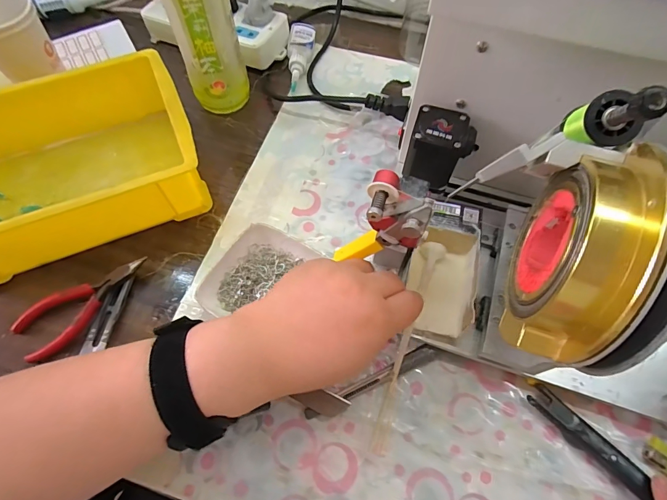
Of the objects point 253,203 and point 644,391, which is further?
point 253,203

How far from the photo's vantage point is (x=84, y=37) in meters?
0.496

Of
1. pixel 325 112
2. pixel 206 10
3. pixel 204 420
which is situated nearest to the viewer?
pixel 204 420

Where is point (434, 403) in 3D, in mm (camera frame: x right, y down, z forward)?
(82, 125, 308)

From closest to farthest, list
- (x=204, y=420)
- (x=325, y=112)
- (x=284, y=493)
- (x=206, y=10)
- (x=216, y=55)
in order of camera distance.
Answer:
(x=204, y=420) < (x=284, y=493) < (x=206, y=10) < (x=216, y=55) < (x=325, y=112)

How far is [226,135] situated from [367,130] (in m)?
0.165

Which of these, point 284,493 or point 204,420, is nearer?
point 204,420

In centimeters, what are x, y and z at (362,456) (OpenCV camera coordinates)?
(2.3, 16.0, 29.1)

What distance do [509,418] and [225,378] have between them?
229 mm

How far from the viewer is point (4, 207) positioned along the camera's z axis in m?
0.387

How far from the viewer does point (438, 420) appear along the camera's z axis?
0.302 metres

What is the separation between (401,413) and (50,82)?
45.5 centimetres

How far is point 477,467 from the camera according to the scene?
0.287 meters

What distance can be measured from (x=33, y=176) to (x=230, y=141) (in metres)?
0.215

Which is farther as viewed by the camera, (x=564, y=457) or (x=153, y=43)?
(x=153, y=43)

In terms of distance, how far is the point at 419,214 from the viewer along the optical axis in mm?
224

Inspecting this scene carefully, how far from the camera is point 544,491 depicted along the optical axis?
0.276m

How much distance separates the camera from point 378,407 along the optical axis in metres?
0.305

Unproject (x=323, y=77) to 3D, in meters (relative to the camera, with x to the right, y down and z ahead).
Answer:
(-0.013, -0.222, 0.484)

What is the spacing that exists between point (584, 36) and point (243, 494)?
39.4 centimetres

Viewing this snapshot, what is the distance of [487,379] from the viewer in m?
0.319

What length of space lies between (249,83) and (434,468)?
1.495 ft

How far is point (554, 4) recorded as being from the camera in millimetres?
248
